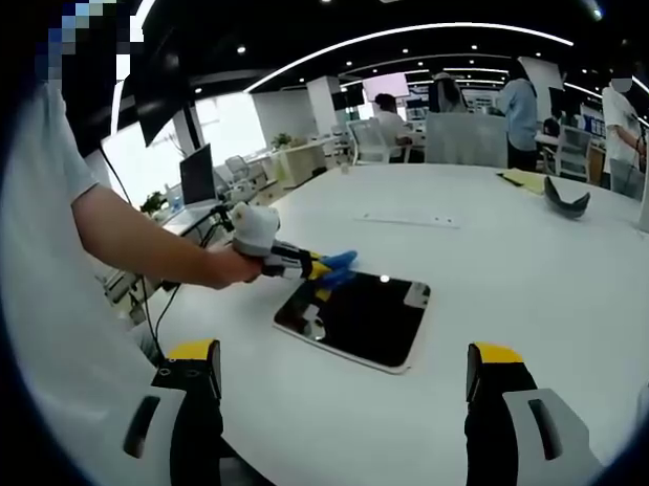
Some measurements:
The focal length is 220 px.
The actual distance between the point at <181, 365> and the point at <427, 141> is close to 49.1 in.
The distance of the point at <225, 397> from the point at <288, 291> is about 9.2 in.
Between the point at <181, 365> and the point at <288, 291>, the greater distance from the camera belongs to the point at <288, 291>.
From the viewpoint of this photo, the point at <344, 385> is 9.1 in away.
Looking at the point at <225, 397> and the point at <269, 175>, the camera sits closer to the point at <225, 397>.
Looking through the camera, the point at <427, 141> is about 39.0 in away.
